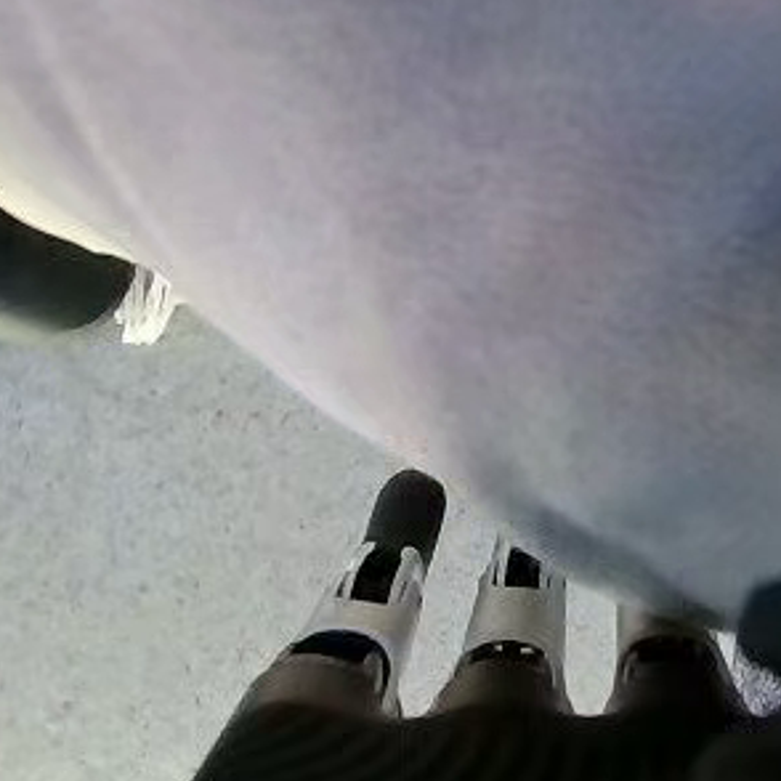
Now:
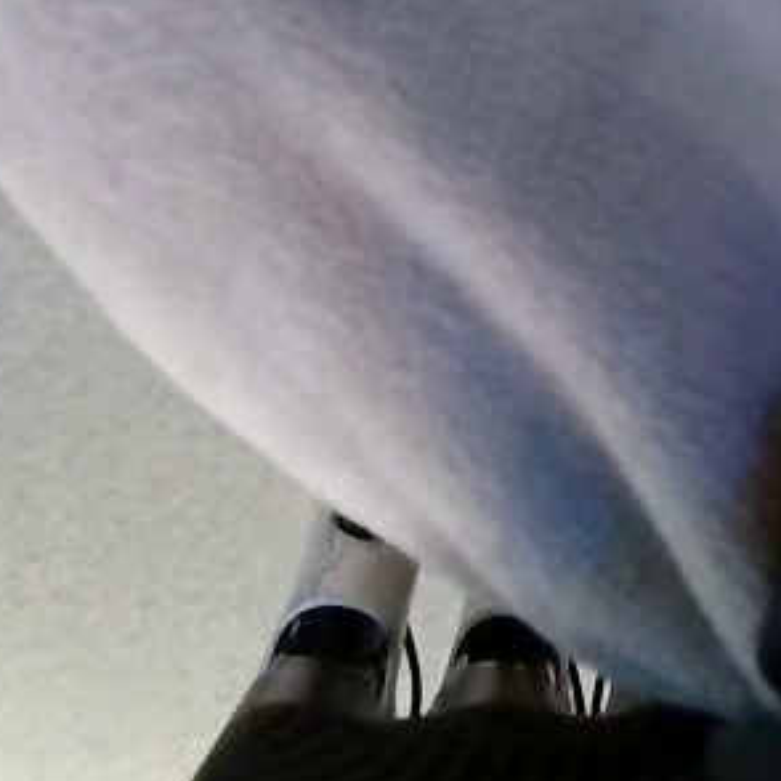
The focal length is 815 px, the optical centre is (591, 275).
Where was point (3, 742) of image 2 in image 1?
out of view
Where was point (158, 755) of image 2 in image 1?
out of view
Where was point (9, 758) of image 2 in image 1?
out of view
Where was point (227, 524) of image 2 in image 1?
[34, 491]
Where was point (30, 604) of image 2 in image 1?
out of view
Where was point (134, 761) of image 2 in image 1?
out of view
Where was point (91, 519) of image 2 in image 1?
out of view
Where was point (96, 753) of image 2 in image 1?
out of view
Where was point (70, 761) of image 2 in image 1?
out of view
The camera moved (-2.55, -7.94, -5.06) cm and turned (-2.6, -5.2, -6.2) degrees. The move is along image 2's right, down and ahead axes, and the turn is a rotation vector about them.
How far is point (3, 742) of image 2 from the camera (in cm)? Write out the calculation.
Same point in image 1: out of view, so can't triangulate
Depth ≈ 43.8 cm
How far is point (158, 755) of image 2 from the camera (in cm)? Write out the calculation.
Same point in image 1: out of view, so can't triangulate
Depth ≈ 46.1 cm
